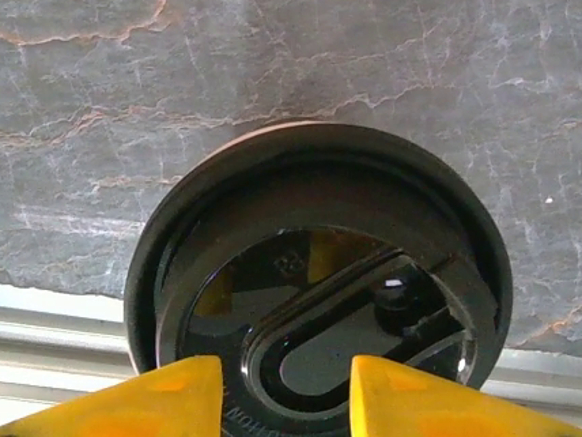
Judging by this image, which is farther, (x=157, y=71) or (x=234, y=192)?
(x=157, y=71)

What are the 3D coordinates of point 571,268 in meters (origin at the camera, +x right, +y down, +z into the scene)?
(0.131, 0.023, 0.250)

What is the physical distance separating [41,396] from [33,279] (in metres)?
0.064

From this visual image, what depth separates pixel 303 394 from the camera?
0.116m

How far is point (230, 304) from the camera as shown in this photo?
0.110m

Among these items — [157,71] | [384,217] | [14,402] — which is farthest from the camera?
[14,402]

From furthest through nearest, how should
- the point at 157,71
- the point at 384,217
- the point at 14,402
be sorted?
1. the point at 14,402
2. the point at 157,71
3. the point at 384,217

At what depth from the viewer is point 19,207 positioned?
23.1 cm

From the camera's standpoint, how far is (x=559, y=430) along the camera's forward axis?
6.8 centimetres

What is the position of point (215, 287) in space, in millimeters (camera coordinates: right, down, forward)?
(-15, 14, 108)

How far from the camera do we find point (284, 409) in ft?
0.381

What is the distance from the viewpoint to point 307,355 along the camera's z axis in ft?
0.367

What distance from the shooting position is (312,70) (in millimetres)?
217

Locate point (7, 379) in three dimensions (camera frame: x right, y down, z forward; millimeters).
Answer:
(-138, 78, 262)

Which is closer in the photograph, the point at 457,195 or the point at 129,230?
the point at 457,195

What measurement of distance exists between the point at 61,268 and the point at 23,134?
0.205 feet

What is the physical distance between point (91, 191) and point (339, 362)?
15.8 centimetres

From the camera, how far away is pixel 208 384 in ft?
0.266

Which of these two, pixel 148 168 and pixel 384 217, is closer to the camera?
pixel 384 217

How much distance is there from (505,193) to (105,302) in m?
0.189

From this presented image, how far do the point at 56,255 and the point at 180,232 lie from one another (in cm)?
14.9

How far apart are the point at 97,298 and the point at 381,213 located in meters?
0.186

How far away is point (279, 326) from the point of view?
10.9 centimetres
